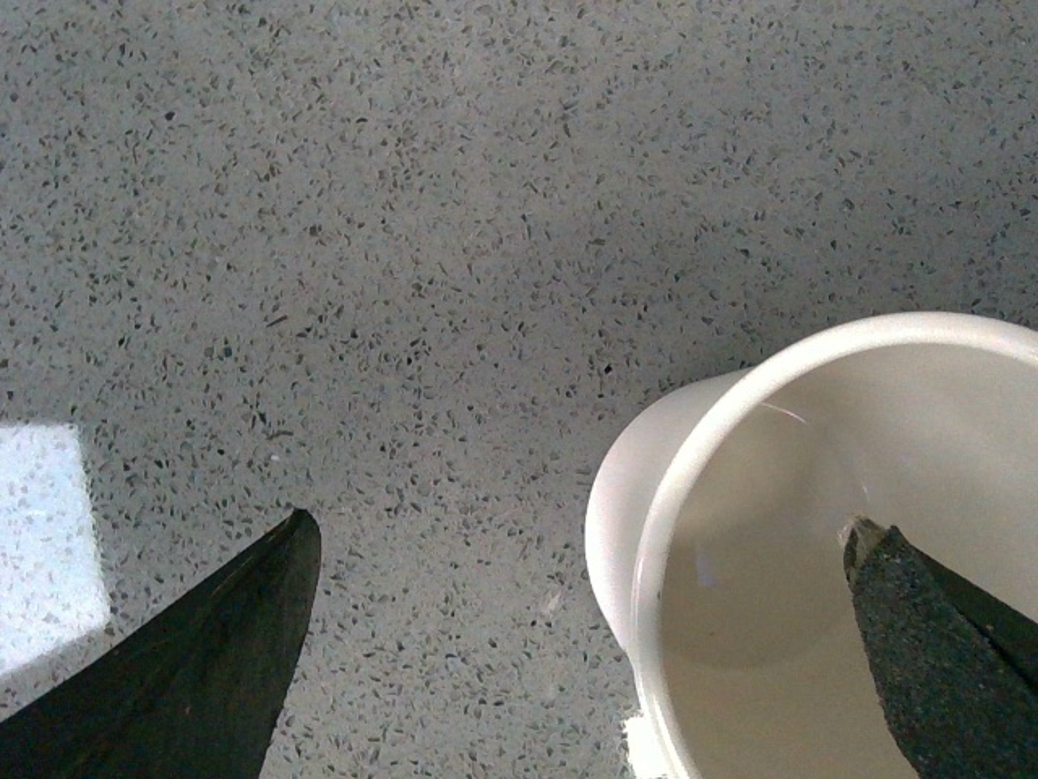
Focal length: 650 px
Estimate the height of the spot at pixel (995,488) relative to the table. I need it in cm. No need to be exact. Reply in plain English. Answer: It's 5cm up.
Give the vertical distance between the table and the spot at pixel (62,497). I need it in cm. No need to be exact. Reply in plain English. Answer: Its height is 0cm.
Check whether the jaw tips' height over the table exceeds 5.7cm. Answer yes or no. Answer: Yes
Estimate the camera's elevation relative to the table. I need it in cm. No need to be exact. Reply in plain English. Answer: The camera is at 18cm.
